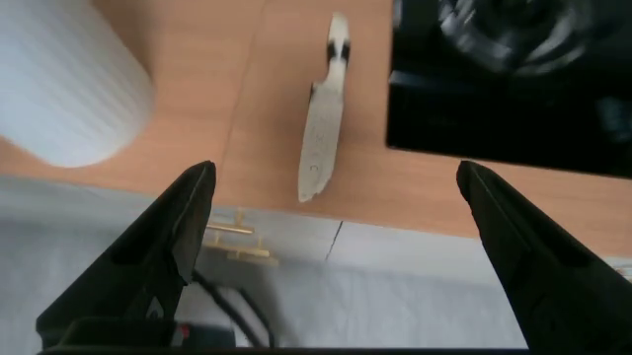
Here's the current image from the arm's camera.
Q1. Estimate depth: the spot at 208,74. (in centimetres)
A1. ~43.3 cm

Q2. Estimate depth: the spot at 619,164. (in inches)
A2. ~15.6 in

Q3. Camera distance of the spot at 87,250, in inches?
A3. ~44.8 in

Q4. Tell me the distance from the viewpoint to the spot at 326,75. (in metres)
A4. ~0.432 m

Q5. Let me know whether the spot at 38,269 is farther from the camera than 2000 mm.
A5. No

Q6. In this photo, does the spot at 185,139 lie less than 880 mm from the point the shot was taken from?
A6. Yes

